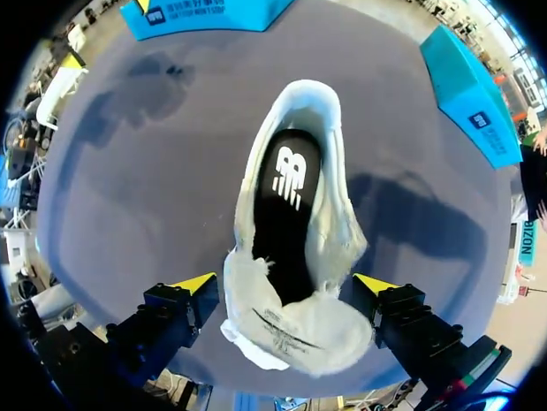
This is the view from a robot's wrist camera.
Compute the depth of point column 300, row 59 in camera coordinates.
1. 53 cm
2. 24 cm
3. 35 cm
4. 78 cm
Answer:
2. 24 cm
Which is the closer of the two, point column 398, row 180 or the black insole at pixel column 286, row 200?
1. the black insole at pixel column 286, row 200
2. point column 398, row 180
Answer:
1. the black insole at pixel column 286, row 200
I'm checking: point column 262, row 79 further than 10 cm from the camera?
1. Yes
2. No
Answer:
1. Yes
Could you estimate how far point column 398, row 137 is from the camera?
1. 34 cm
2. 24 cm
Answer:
2. 24 cm
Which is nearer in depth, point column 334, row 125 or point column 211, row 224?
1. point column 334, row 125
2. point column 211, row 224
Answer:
1. point column 334, row 125
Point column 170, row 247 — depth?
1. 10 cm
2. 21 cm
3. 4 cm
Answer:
2. 21 cm
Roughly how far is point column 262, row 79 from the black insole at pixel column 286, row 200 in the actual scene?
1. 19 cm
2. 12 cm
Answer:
1. 19 cm
